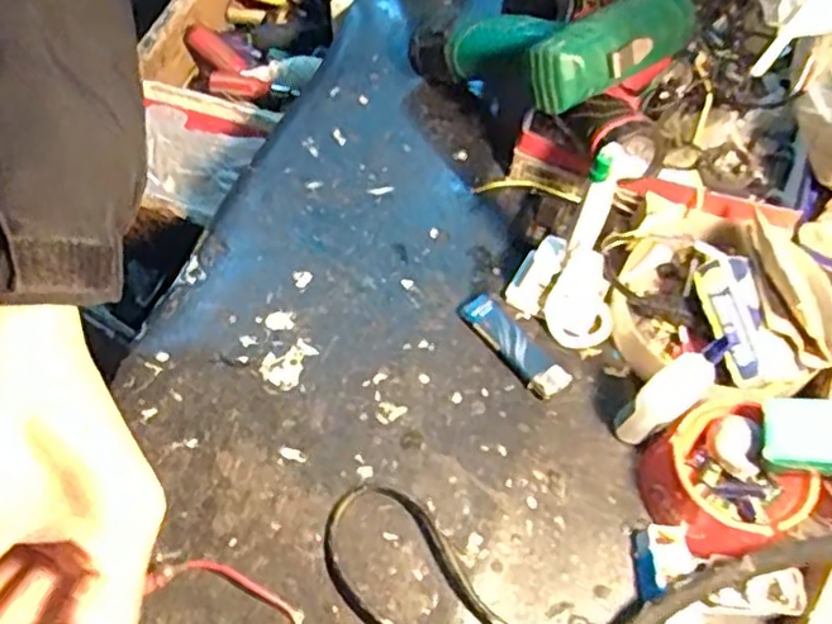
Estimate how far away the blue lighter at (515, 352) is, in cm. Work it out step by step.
Edge pixels: (467, 300), (560, 392)
True span: about 8.6 cm
Span in the image = sqrt((560 - 467)^2 + (392 - 300)^2) = 131 px
Focal length: about 790 px
Distance = focal length * true span / span in the image = 790 * 8.6 / 131 = 51.9 cm
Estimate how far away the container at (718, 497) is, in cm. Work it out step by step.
Edge pixels: (678, 419), (778, 541)
True span: about 9.2 cm
Span in the image = sqrt((778 - 678)^2 + (541 - 419)^2) = 158 px
Distance = focal length * true span / span in the image = 790 * 9.2 / 158 = 46.0 cm
